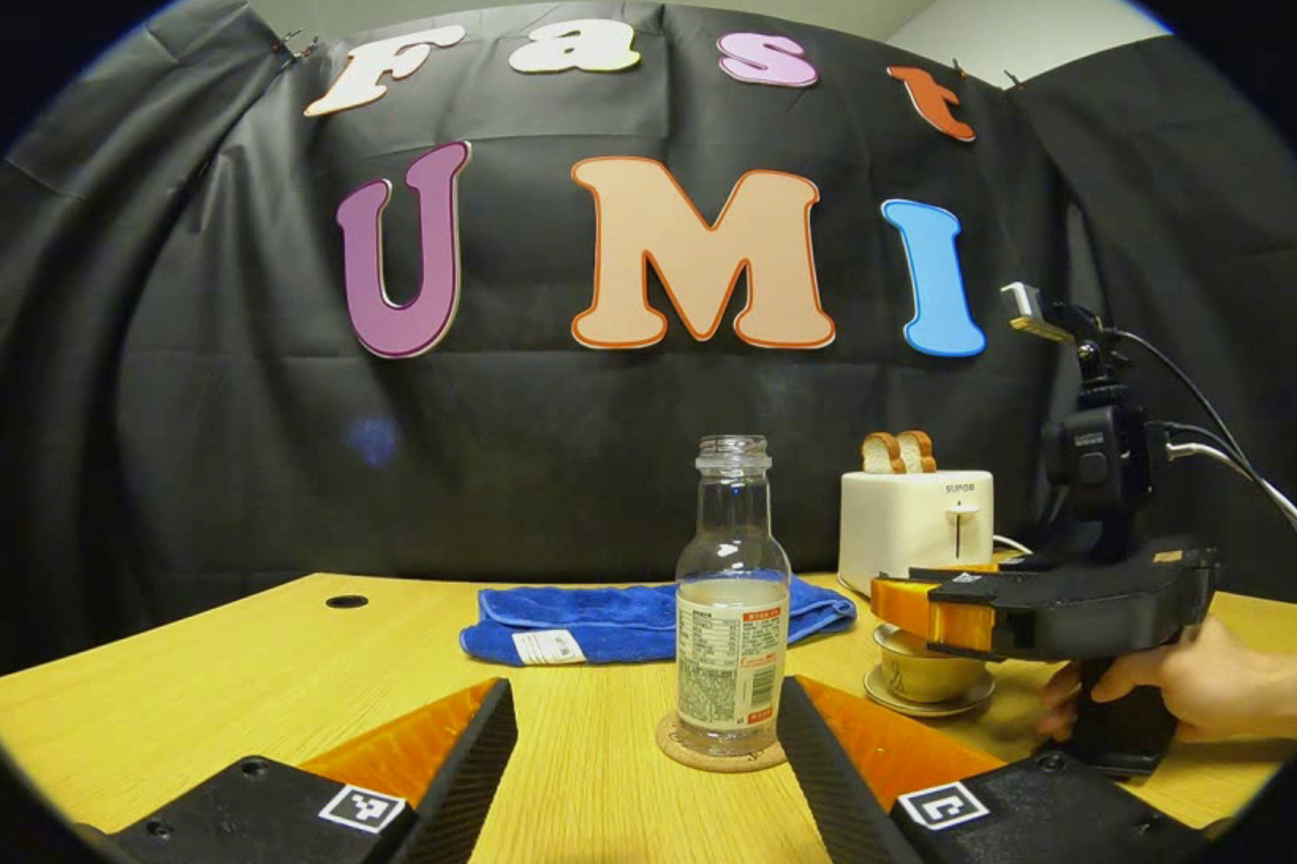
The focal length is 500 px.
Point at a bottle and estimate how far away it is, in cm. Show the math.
Position in the image: (734, 570)
Opposite edges: (677, 595), (788, 596)
Size in the image = √((788 - 677)² + (596 - 595)²) = 111 px
Actual size ≈ 5.4 cm
Depth = focal length · actual size / size in the image = 500 · 5.4 / 111 = 24.3 cm
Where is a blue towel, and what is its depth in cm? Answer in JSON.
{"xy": [616, 621], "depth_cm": 42.1}
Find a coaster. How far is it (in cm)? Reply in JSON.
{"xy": [763, 760], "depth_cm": 22.6}
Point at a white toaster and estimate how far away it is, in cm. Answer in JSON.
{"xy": [918, 515], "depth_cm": 42.5}
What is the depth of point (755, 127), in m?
0.584
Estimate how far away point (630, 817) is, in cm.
18.5
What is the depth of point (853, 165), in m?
0.604
